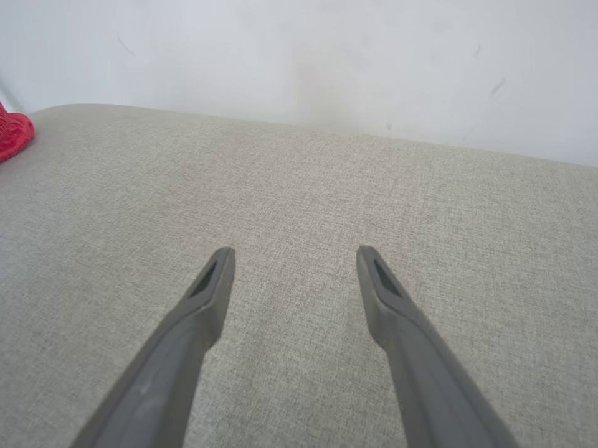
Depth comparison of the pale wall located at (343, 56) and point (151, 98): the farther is point (151, 98).
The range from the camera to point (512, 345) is 131 mm.
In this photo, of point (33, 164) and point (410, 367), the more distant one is point (33, 164).
